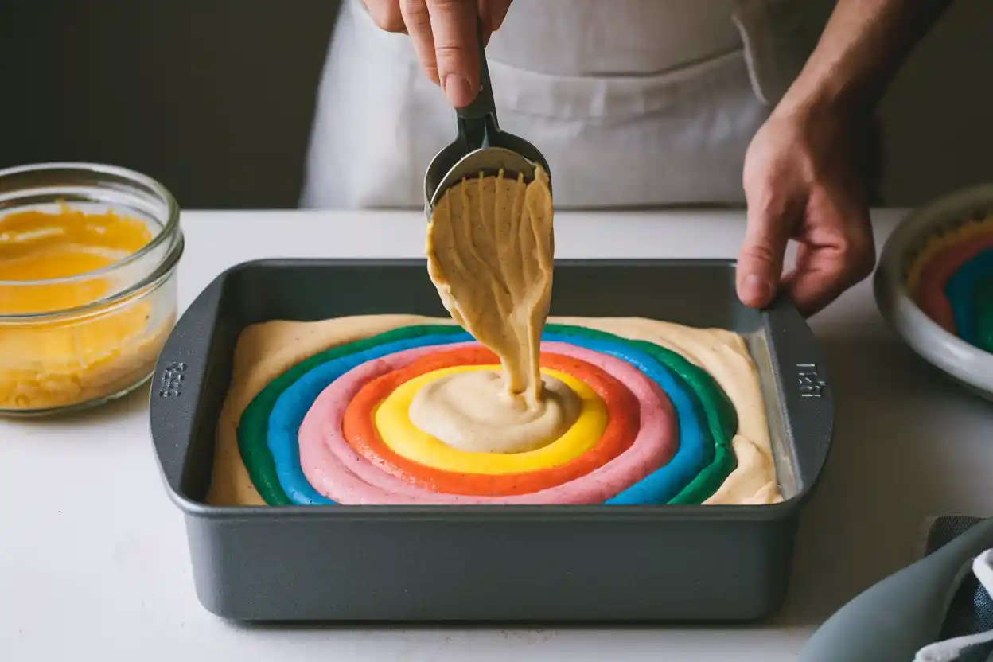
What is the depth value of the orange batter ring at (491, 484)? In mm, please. 920
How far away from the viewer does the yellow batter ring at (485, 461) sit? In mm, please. 941
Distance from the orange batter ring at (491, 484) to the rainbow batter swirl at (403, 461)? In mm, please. 51
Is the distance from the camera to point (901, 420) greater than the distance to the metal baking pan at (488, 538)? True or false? true
